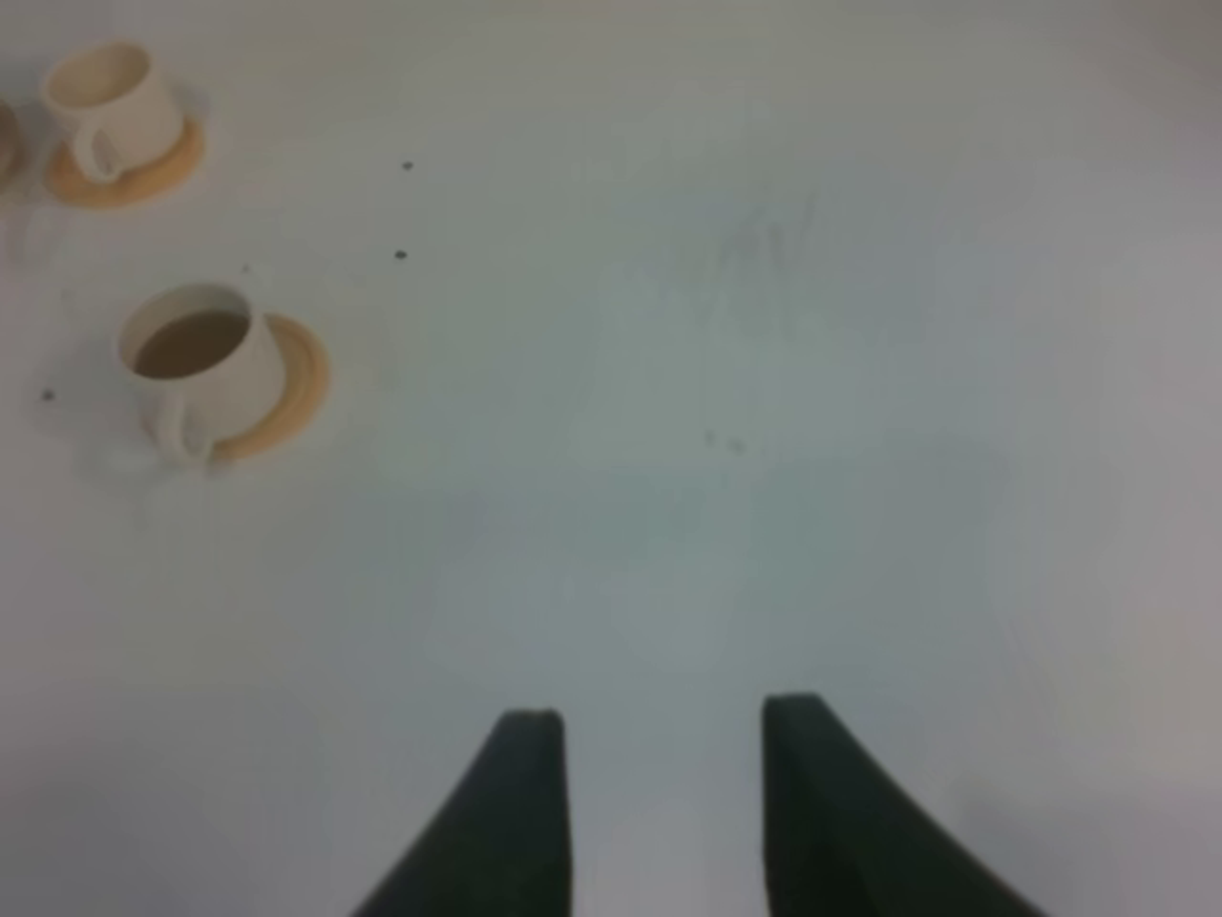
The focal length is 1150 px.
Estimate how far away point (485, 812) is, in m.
0.094
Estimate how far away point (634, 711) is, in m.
0.338
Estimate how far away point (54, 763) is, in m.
0.347
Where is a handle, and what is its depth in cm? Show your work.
Position in the image: (184, 453)
Opposite edges: (160, 405), (199, 464)
Size in the image = √((199 − 160)² + (464 − 405)²) = 71 px
Real size ≈ 2.4 cm
Depth = focal length × real size / size in the image = 1150 × 2.4 / 71 = 38.9 cm
